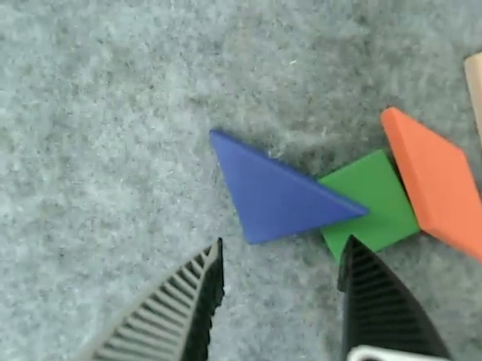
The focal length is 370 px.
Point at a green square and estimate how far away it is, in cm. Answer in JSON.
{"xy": [372, 212], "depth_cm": 14.5}
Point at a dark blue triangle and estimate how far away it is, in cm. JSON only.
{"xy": [273, 194], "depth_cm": 14.1}
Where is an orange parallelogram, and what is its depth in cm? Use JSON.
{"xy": [439, 194], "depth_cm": 13.9}
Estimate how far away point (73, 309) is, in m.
0.163
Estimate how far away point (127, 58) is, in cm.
15.4
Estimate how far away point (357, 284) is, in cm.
10.5
